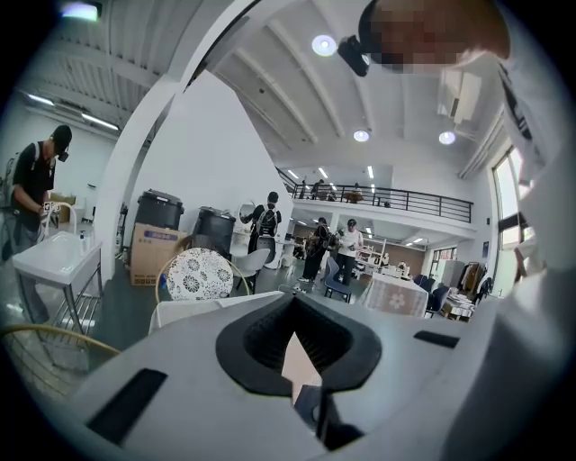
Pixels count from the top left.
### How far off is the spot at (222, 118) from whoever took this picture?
202.7cm.

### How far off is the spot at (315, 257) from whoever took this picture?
350.6cm.

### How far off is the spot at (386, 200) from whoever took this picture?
473.2cm.

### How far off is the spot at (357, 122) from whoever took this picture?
427.8cm.

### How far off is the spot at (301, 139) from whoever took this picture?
595.7cm.

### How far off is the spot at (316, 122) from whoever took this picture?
487.9cm.

